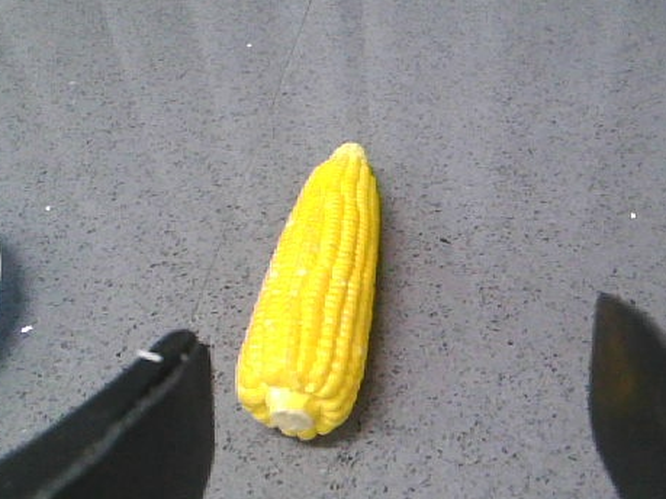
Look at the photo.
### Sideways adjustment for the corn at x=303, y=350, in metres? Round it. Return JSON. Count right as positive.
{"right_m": -0.04}

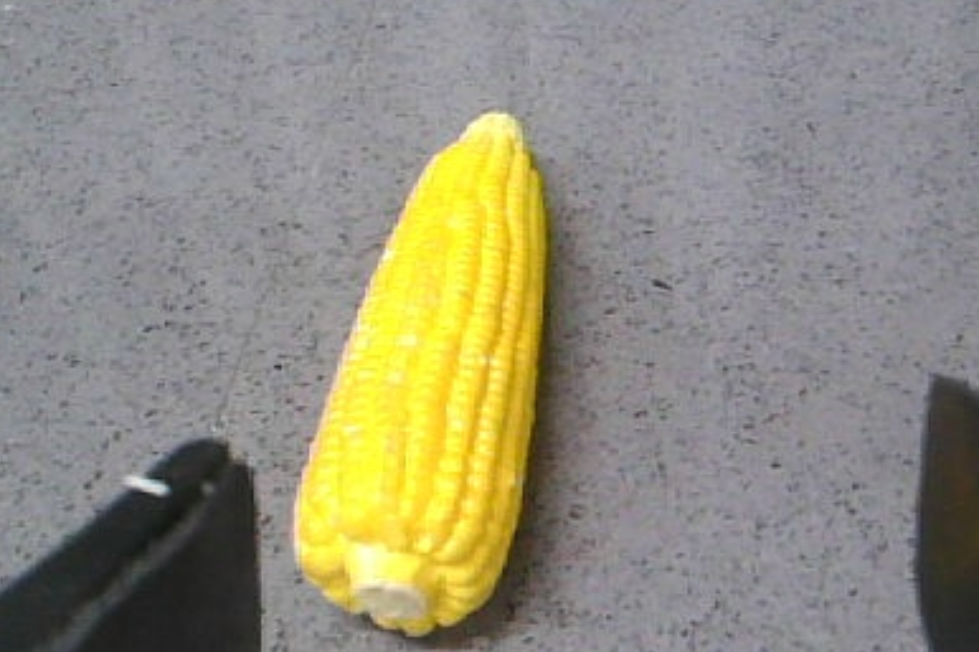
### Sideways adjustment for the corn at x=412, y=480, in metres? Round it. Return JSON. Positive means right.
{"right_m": -0.04}

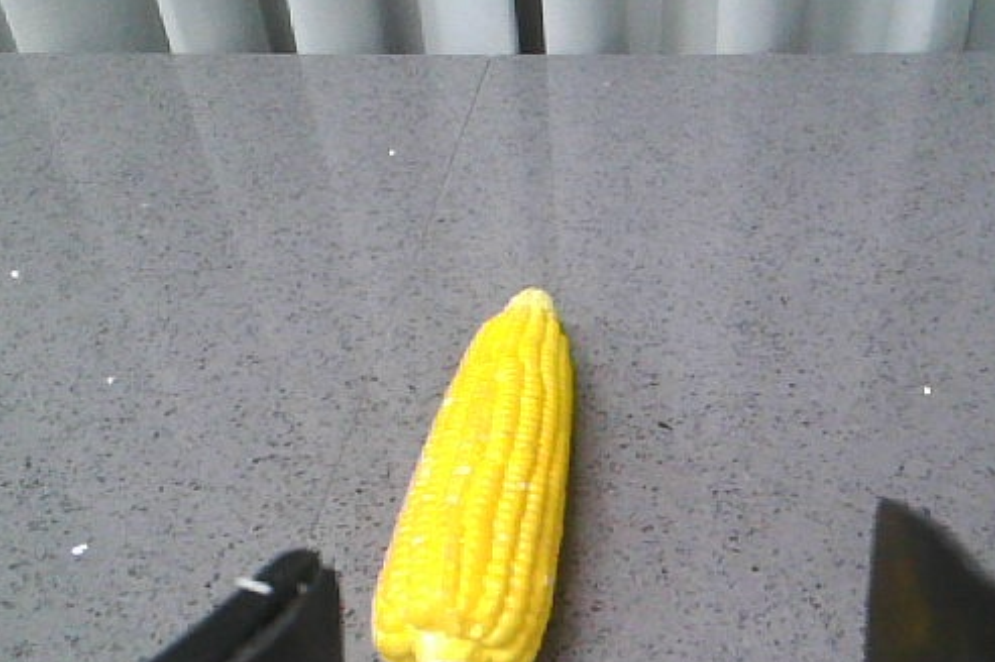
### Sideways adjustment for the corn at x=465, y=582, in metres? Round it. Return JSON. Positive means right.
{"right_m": -0.04}

